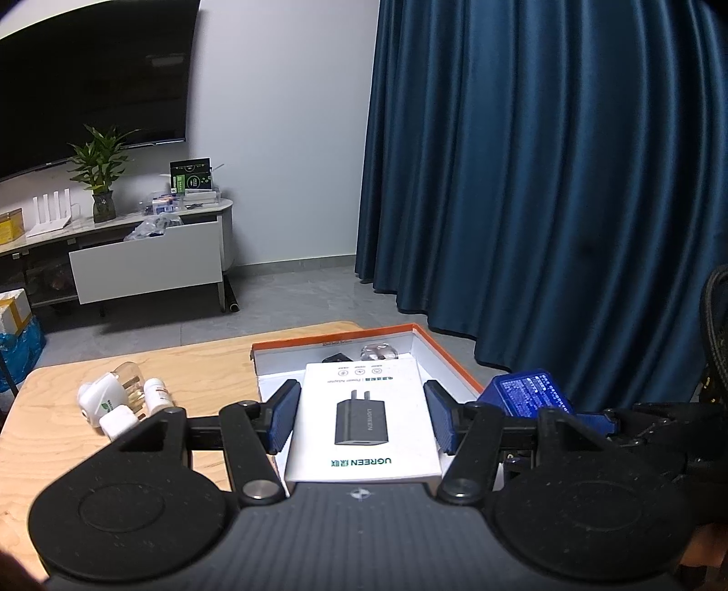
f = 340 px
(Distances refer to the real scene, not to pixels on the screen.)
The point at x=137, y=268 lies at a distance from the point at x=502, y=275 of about 1243 mm.
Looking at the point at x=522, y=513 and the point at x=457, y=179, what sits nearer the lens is the point at x=522, y=513.
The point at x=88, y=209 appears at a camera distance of 1137 mm.
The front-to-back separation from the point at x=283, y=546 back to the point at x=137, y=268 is 959 mm.
